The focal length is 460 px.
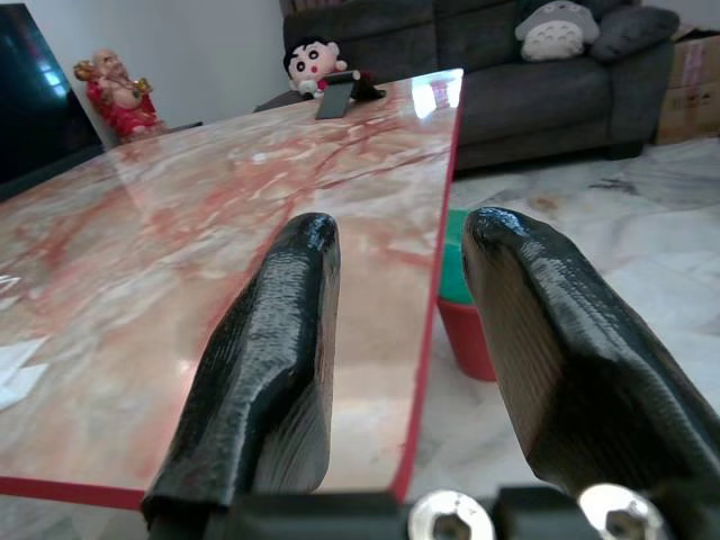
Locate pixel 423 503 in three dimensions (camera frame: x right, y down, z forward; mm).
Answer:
(8, 28, 53)

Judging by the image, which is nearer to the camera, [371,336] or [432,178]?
[371,336]

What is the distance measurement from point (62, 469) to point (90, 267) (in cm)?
27.3

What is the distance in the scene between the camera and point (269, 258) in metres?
0.074

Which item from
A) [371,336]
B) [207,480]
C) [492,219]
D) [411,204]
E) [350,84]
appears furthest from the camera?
[350,84]

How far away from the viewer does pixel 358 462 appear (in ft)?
0.622

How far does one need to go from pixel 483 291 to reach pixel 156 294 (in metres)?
0.333

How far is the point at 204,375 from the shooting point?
0.060m

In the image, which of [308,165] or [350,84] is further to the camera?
[350,84]

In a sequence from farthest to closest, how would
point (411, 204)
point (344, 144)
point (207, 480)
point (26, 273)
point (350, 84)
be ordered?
point (350, 84) → point (344, 144) → point (26, 273) → point (411, 204) → point (207, 480)

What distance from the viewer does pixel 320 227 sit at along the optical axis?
87mm

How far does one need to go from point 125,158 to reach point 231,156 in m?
0.397

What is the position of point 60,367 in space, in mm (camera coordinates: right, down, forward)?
(-199, 69, 309)

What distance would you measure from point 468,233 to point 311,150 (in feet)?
1.825

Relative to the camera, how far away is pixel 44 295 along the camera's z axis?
1.393ft

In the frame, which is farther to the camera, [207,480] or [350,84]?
[350,84]

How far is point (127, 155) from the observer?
0.974 metres

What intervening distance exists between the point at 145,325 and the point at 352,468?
208 mm

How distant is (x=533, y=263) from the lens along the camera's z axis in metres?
0.068

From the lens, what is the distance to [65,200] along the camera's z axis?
0.756 m

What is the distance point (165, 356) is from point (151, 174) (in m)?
0.555

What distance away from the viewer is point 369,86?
2.583 ft

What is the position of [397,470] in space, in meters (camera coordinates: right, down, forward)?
(0.017, 0.083, 0.183)
